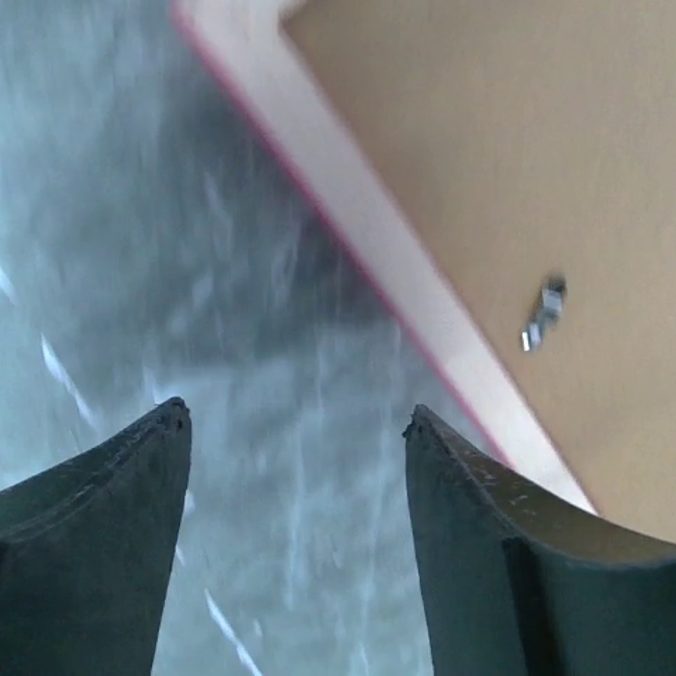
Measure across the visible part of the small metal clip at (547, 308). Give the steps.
Physical span ≈ 2.4 cm
Opposite edges: (529, 351), (562, 277)
Span in the image = √((562 - 529)² + (351 - 277)²) = 81 px
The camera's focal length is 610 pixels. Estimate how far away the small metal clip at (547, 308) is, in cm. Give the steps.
Distance = focal length × physical span / span in the image = 610 × 2.4 / 81 = 18.1 cm
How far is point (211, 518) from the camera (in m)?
0.18
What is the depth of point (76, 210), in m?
0.14
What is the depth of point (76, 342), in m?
0.15
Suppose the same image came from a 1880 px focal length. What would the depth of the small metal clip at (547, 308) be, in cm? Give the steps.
Distance = focal length × physical span / span in the image = 1880 × 2.4 / 81 = 55.7 cm
